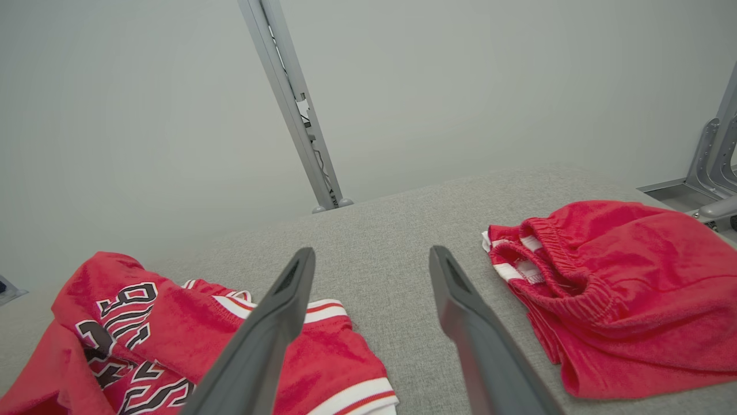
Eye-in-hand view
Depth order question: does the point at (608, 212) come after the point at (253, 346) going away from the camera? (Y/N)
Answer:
Y
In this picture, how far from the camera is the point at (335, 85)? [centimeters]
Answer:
approx. 59.8 cm
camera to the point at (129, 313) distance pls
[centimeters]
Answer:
approx. 23.3 cm
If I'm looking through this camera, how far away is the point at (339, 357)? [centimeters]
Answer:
approx. 19.4 cm
